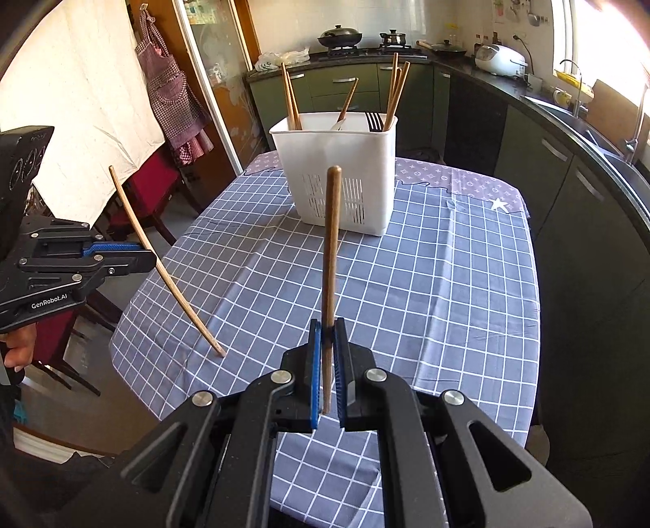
Using depth, how far is the spot at (316, 432) from the spot at (362, 178)? Roughly 27.5 centimeters
Using depth, how far is the spot at (511, 112) from the spot at (133, 281)? Roughly 237.9 centimeters
Using depth, how far is the spot at (173, 366) from the spot at (217, 150)? Roughly 129.9 centimeters
the depth at the spot at (133, 281)? Roughly 144.6 centimeters
